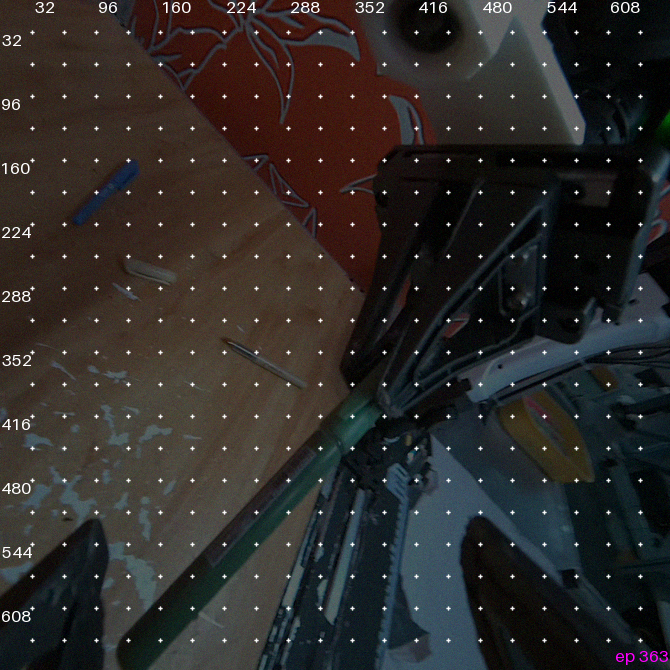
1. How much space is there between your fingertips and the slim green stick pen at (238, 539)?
22 mm.
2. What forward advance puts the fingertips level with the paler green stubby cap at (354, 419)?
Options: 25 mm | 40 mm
40 mm
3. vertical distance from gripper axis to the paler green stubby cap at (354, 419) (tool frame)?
2 mm up.
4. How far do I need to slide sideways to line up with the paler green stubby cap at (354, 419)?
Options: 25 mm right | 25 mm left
25 mm right
